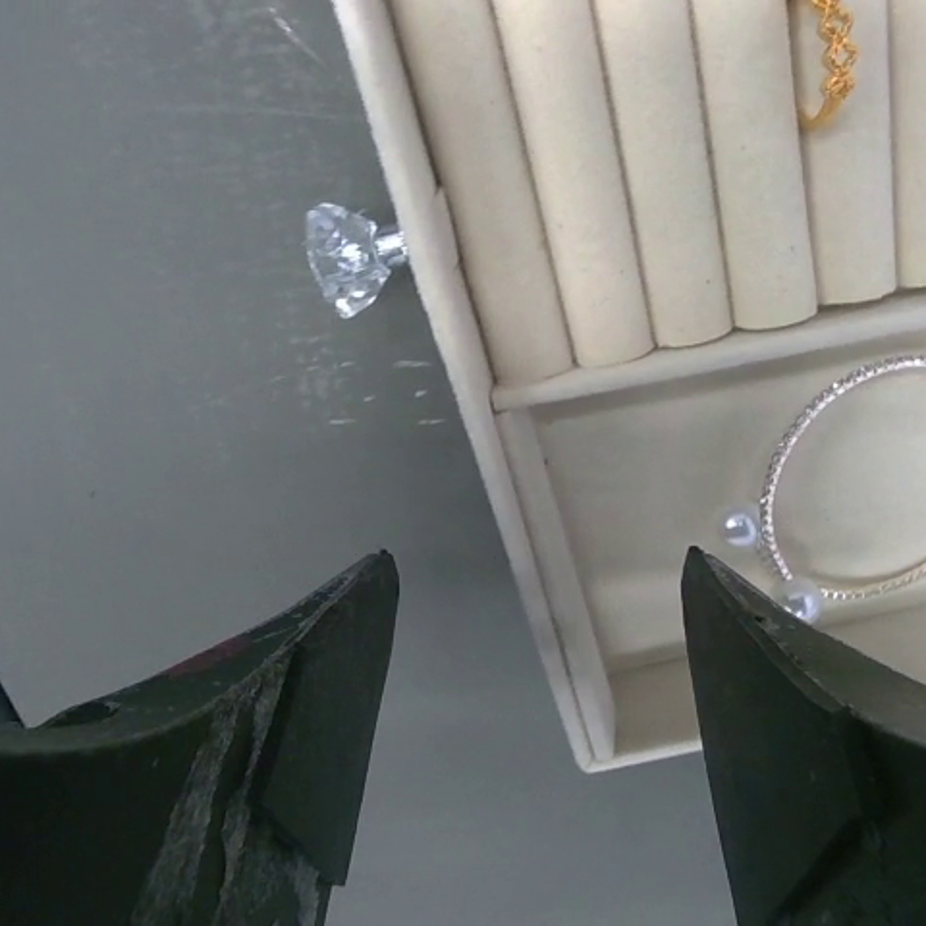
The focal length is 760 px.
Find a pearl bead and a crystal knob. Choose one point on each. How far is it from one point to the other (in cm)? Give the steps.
Pearl bead: pixel (799, 593), depth ≈ 17.6 cm
Crystal knob: pixel (354, 255), depth ≈ 14.1 cm
Gap across the image ≈ 11.7 cm
Depth gap = 17.6 − 14.1 = 3.5 cm
Distance = √(gap across the image² + depth gap²) = √(11.7² + 3.5²) = 12.2 cm
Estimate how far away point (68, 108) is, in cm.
12.9
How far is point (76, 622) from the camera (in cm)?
17.6
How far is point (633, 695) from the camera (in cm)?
17.8
